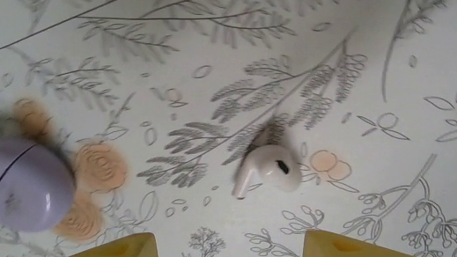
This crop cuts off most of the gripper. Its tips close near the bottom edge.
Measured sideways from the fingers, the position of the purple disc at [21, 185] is 91 mm left.
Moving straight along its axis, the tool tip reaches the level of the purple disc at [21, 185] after 55 mm.
